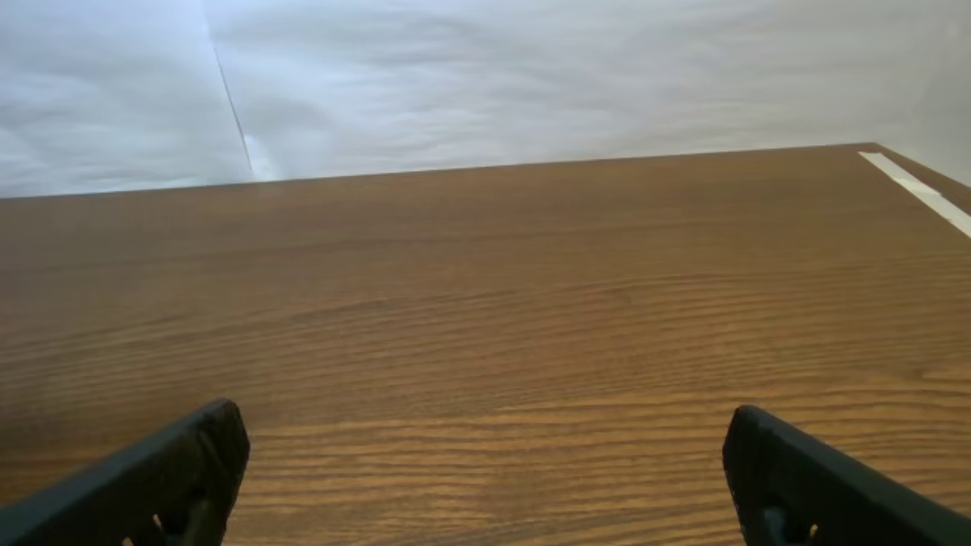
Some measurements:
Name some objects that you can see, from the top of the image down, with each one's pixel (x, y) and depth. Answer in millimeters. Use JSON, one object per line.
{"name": "white paper sheet", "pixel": [317, 87], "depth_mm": 555}
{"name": "white paper sheet", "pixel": [96, 94], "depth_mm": 542}
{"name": "white tape strip", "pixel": [961, 220], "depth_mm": 476}

